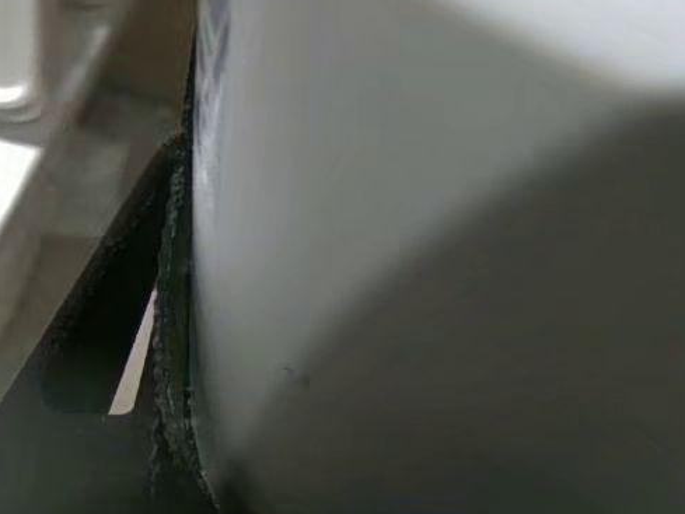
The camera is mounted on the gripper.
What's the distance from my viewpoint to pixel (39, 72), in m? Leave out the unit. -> 0.411
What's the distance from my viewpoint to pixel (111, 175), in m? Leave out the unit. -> 0.924
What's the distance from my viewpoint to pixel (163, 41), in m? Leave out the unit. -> 0.838
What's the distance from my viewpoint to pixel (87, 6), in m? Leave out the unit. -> 0.464
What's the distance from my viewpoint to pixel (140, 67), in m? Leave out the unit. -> 0.896
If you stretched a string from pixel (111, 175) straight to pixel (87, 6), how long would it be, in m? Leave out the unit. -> 0.475
